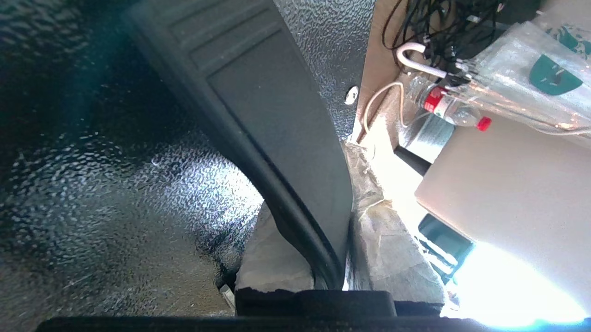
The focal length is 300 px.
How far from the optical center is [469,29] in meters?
0.716

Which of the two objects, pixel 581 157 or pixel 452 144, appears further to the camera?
pixel 452 144

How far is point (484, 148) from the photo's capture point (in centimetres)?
74.6

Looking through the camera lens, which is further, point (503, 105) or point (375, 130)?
point (375, 130)

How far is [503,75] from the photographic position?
0.553 meters

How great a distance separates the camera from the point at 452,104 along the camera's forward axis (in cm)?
67.8

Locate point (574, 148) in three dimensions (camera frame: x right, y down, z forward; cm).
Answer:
(60.8, -4.5, 63.8)

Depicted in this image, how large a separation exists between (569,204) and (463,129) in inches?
10.87

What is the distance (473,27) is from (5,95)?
2.873 ft

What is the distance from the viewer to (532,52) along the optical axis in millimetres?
520

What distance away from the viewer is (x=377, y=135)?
807mm

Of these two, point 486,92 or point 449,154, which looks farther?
point 449,154

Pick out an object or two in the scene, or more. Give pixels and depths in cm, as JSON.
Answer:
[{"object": "red cap", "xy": [484, 124], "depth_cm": 67.5}]

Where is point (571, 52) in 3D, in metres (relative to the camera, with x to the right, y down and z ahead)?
(0.479, -0.202, 0.508)

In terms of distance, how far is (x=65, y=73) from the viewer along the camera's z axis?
109 millimetres

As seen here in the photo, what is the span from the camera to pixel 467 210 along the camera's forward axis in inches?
30.11

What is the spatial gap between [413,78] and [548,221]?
451 mm

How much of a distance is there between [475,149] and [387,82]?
0.294 metres
